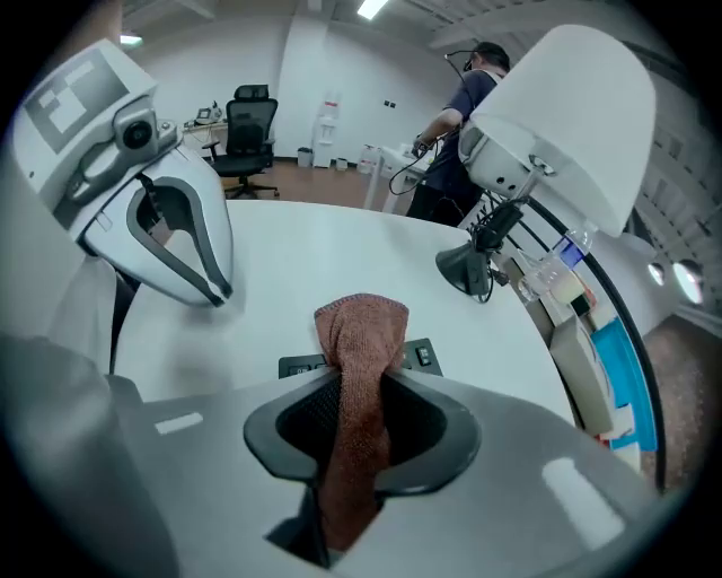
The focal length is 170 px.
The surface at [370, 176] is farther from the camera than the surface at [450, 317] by 271.4 cm.
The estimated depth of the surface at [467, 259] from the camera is 21.7 cm.
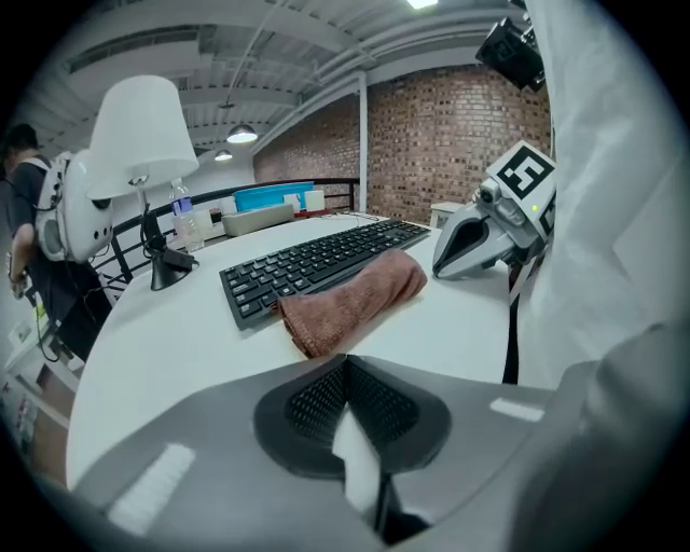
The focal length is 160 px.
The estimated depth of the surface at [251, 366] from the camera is 11.0 cm.
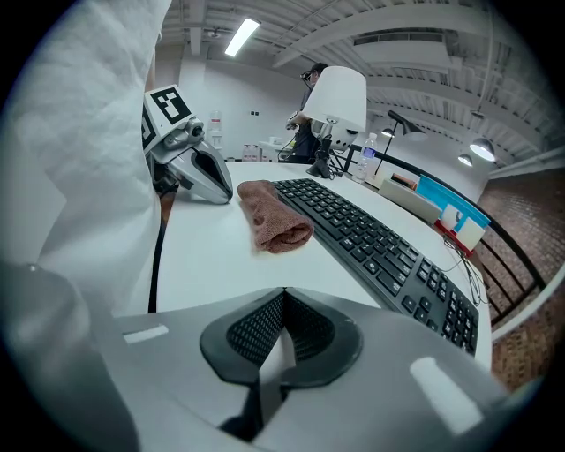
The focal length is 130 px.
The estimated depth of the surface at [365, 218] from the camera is 20.7 cm.
